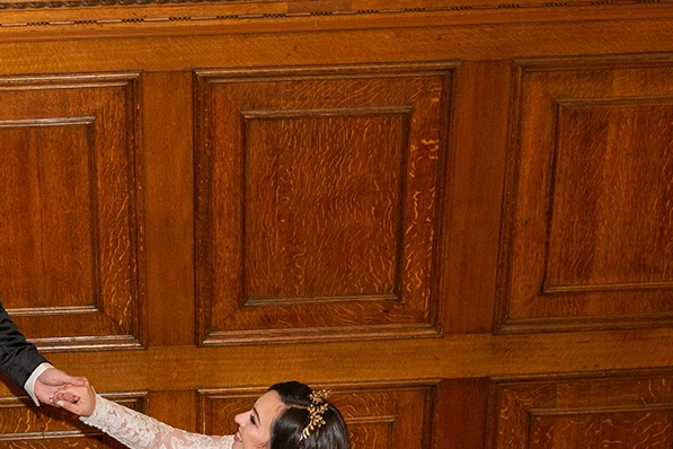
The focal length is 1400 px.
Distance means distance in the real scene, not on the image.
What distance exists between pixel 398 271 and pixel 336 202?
318 millimetres

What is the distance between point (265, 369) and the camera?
177 inches

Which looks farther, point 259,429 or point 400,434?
point 400,434

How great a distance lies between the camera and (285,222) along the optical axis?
14.5 feet

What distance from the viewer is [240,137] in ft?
14.1

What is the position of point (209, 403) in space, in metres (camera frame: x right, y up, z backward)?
(-0.41, -0.58, -4.49)

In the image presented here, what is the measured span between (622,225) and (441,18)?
92 centimetres

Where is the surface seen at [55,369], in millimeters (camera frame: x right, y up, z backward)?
(-738, -379, -3623)

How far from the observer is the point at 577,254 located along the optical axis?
15.2 feet

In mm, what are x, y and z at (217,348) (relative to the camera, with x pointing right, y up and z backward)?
(-380, -393, -4441)

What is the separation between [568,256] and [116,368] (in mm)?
1502

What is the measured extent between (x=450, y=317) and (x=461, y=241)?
253mm

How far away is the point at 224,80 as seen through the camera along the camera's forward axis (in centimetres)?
424

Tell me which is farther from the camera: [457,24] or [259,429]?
[457,24]

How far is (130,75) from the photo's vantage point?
4.16 meters

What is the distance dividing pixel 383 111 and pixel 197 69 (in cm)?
59

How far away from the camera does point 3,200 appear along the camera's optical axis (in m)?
4.18

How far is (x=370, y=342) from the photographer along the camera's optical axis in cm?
456

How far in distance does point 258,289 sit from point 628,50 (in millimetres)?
1345

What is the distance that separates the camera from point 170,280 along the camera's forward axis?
172 inches
